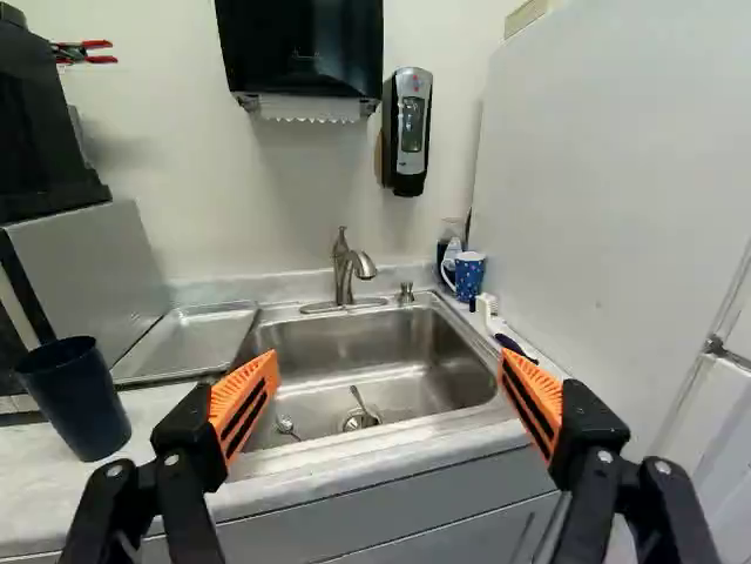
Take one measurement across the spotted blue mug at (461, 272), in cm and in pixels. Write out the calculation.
Actual size: about 13.9 cm
Endpoints: (457, 297), (466, 252)
Size in pixels = sqrt((466 - 457)^2 + (297 - 252)^2) = 46 px
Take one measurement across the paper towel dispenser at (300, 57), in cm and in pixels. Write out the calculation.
Actual size: about 29.0 cm
Endpoints: (223, 57), (381, 57)
Size in pixels = 381 - 223 = 158 px
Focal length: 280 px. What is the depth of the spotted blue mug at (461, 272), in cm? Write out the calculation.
Distance = focal length * actual size / size in pixels = 280 * 13.9 / 46 = 84.6 cm
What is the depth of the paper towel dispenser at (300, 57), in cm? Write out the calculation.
Distance = focal length * actual size / size in pixels = 280 * 29.0 / 158 = 51.4 cm
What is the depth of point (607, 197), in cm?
45.7
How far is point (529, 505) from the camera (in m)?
0.551
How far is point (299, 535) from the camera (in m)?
0.426
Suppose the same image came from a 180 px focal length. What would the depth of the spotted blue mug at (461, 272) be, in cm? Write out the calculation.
Distance = focal length * actual size / size in pixels = 180 * 13.9 / 46 = 54.4 cm
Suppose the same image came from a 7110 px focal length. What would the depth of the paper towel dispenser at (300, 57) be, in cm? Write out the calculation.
Distance = focal length * actual size / size in pixels = 7110 * 29.0 / 158 = 1305.0 cm
